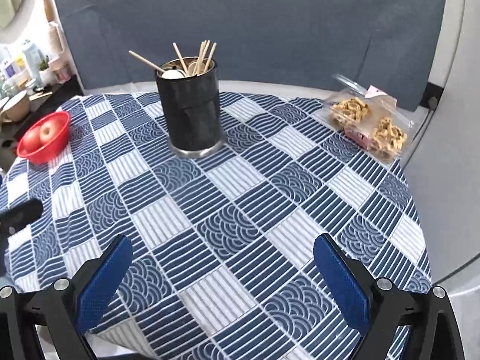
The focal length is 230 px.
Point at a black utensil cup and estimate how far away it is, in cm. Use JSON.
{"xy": [191, 108], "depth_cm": 35.5}
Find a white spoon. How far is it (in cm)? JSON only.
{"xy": [171, 74], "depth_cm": 34.3}
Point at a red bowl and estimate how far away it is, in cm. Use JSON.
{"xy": [45, 137], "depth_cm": 42.8}
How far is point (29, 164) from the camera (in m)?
0.460
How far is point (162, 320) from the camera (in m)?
0.240
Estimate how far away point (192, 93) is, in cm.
33.7
